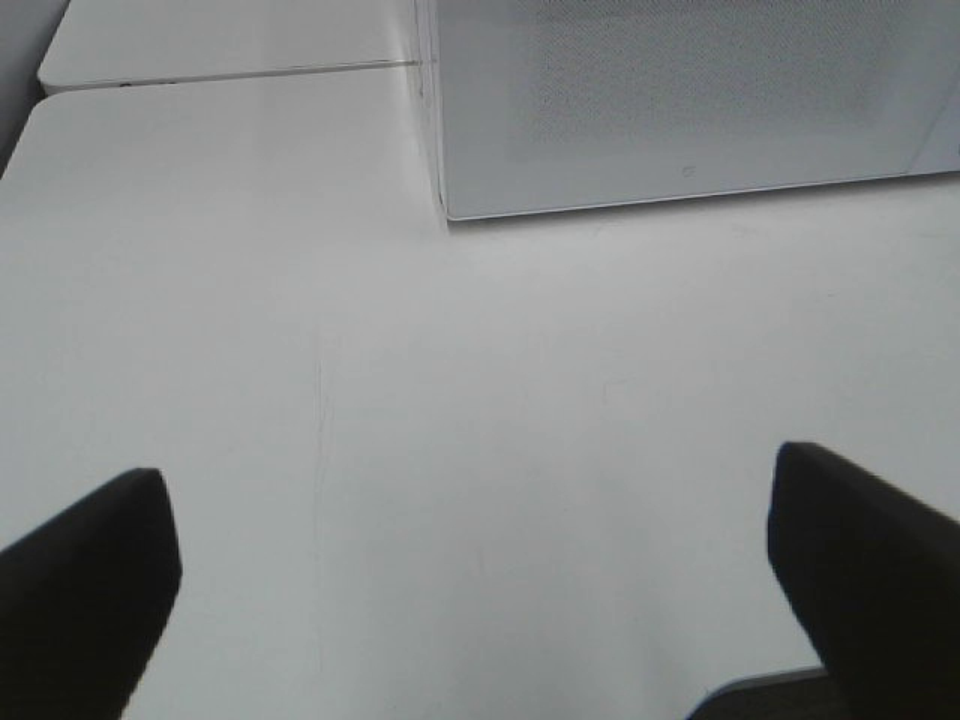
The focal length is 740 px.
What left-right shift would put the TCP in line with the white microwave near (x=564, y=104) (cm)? right 5.8 cm
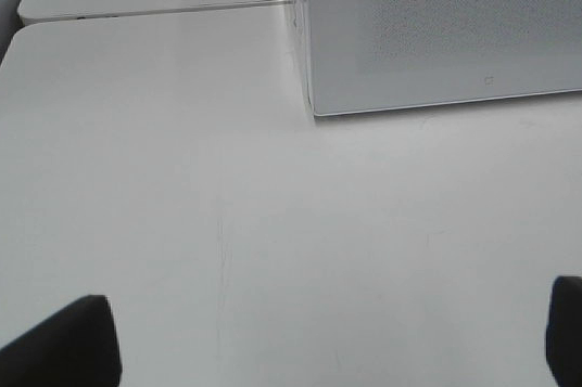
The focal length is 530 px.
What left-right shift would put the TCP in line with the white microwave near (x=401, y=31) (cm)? right 6.0 cm
